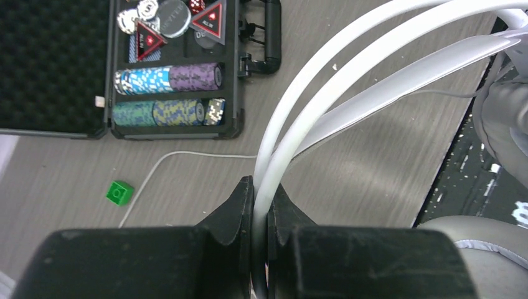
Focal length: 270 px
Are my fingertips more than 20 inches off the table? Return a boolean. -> false
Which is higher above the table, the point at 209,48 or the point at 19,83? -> the point at 19,83
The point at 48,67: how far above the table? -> 3.8 inches
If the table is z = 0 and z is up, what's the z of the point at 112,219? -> 0.0 inches
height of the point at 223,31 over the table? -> 1.8 inches
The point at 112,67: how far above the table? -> 2.1 inches
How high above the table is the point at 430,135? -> 0.0 inches
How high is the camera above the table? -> 16.3 inches
